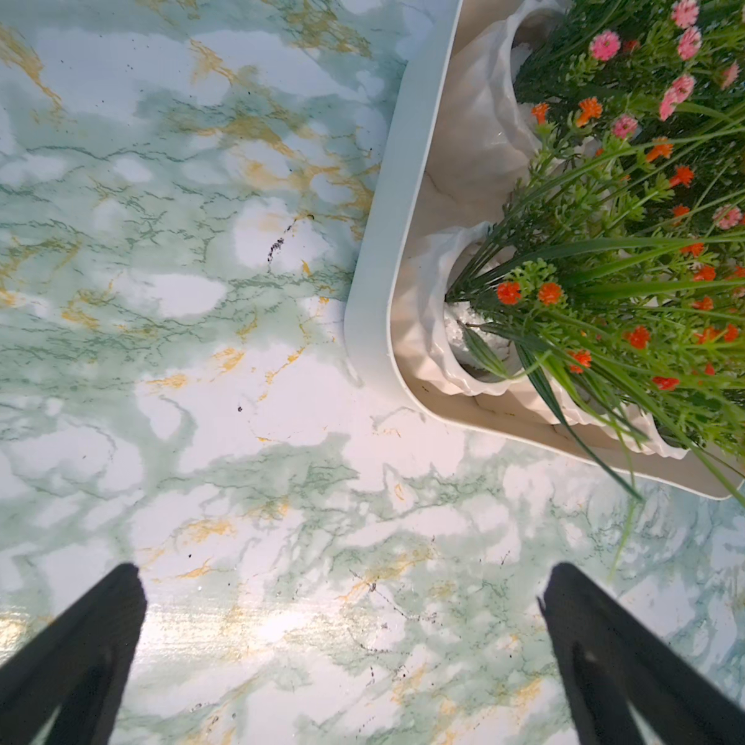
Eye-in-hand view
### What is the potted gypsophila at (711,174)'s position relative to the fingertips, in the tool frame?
right: 18.5 centimeters; up: 6.8 centimeters; forward: 15.7 centimeters

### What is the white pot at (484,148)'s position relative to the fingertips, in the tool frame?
right: 8.8 centimeters; up: 7.6 centimeters; forward: 21.0 centimeters

